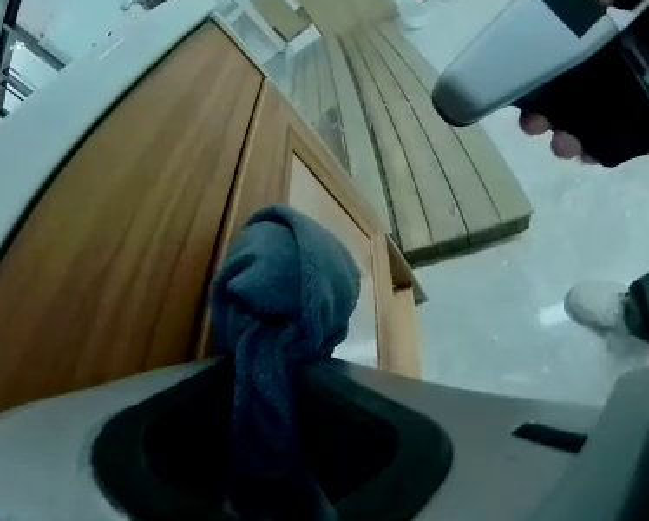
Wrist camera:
The distance from the camera to the wooden door seen at (127, 257) is 3.0 inches.
The distance from the camera to the cloth seen at (285, 299) is 4.1 inches.
Depth-wise, of the spot at pixel (424, 188) and the spot at pixel (143, 273), the nearer is the spot at pixel (143, 273).
The spot at pixel (453, 198) is at a depth of 27.3 inches.
From the viewpoint of this photo, the spot at pixel (434, 238) is 26.7 inches away.
The distance between the camera and the spot at pixel (186, 188) comes out to 4.2 inches.
The estimated depth of the spot at pixel (238, 162) from the camera is 5.8 inches.
